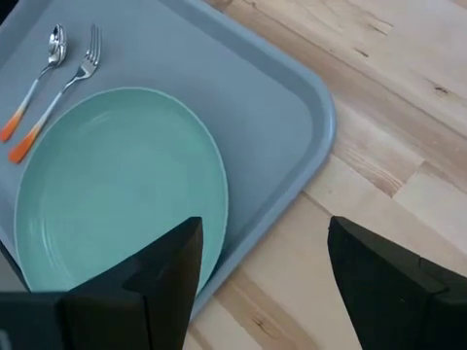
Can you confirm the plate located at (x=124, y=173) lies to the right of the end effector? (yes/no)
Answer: no
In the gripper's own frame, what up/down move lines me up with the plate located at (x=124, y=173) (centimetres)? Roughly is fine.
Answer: Move 6 cm down.
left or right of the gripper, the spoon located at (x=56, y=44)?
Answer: Looks like left.
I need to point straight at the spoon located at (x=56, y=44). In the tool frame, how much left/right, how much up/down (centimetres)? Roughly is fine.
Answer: Move 24 cm left and 7 cm up.
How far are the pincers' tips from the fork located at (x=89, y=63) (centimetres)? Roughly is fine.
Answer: Looks like 38 cm.
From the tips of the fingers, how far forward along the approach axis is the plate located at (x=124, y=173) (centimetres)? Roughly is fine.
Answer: Roughly 23 cm ahead of the tips.
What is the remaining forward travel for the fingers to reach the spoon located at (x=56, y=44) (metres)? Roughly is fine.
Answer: That'd be 0.33 m.
